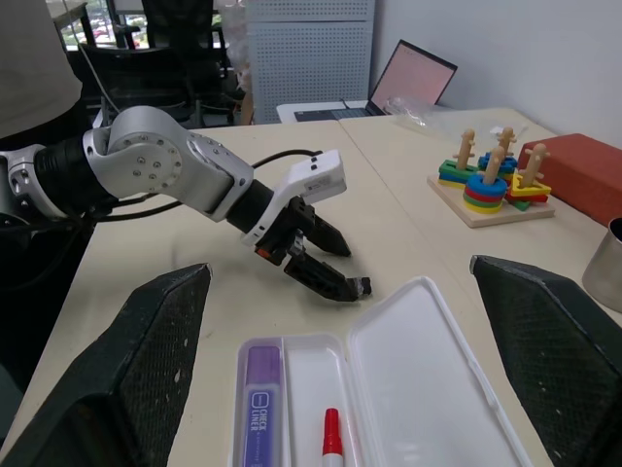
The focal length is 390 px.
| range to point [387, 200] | 0.549 metres |
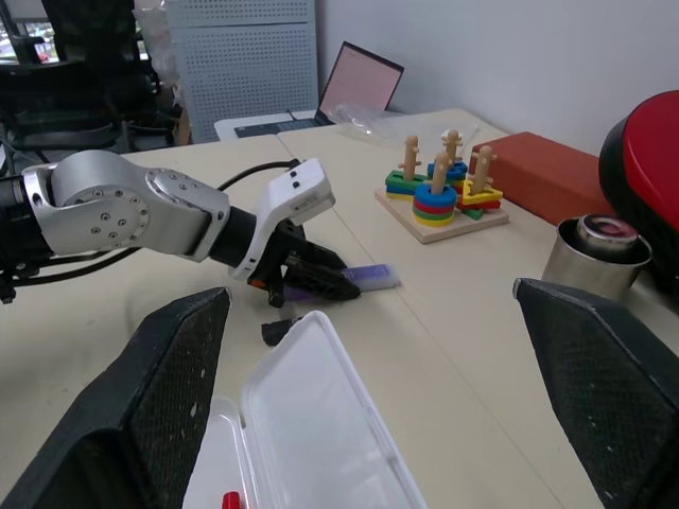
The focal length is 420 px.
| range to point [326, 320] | 0.261 metres |
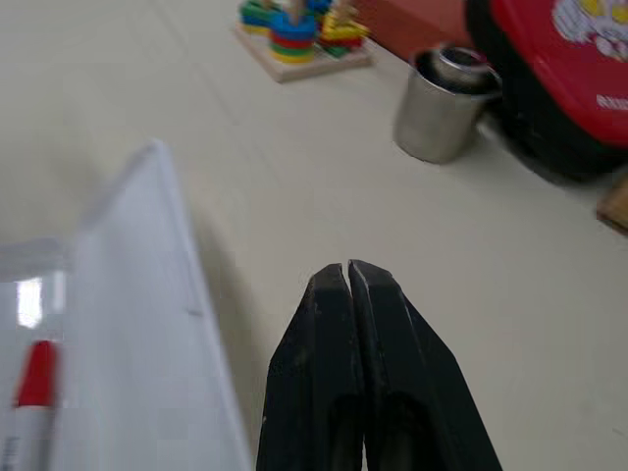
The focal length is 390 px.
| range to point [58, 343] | 0.215 metres |
